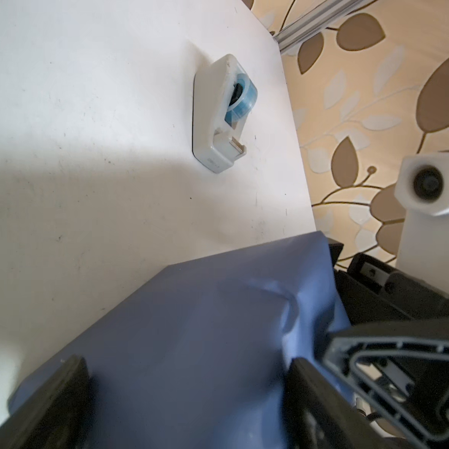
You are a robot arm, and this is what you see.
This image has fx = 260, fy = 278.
the white tape dispenser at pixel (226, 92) lateral position vs fingertips (centimetres; count right as positive)	4.1
the white tape dispenser distance along gripper axis (centimetres)	24.9
fingers-to-white tape dispenser vertical offset, gripper frame (centimetres; count up as positive)	8.5
